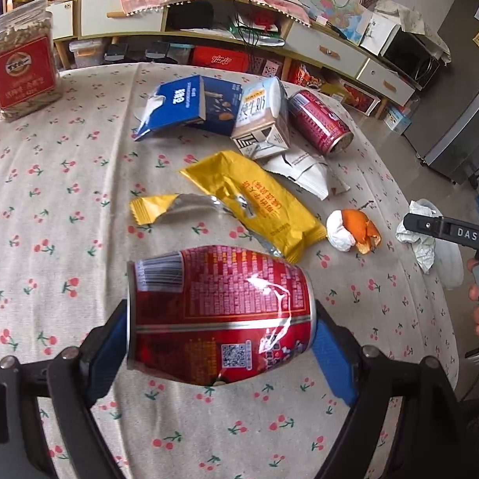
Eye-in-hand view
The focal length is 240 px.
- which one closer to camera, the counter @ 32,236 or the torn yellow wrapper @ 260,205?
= counter
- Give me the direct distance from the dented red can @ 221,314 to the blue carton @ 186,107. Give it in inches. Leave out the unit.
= 7.0
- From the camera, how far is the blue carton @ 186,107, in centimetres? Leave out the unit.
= 18.8
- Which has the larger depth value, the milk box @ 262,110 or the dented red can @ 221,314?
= milk box
